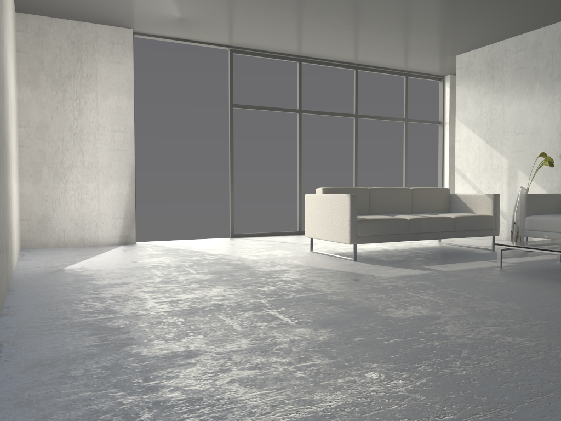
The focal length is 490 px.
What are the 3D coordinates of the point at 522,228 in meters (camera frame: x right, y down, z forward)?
(2.46, 0.19, 4.95)

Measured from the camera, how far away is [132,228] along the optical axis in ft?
18.7

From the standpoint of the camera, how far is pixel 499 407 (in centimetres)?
138

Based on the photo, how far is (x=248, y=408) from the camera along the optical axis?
1373 millimetres

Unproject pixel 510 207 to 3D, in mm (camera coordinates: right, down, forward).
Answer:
(2850, -37, 6024)

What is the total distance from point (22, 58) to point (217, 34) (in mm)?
2145

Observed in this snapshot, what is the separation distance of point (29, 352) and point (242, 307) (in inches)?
41.4

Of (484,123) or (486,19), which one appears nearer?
(486,19)

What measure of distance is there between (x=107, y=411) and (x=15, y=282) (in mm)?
2361

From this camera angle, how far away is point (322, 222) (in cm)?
463

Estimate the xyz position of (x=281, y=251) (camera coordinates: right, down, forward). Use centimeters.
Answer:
(1, 42, 501)

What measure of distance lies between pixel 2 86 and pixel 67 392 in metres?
2.15

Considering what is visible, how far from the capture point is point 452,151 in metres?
7.94

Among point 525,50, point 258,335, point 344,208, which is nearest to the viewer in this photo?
point 258,335

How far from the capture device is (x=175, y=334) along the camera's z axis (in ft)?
6.84

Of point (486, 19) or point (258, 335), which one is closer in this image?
point (258, 335)

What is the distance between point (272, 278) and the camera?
343cm

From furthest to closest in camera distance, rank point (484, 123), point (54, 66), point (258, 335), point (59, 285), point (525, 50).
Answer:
point (484, 123), point (525, 50), point (54, 66), point (59, 285), point (258, 335)

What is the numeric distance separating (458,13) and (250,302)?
13.6ft

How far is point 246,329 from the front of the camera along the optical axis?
217 centimetres

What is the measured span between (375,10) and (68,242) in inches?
163

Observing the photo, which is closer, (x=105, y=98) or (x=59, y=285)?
(x=59, y=285)

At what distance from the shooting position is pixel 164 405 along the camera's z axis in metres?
1.39
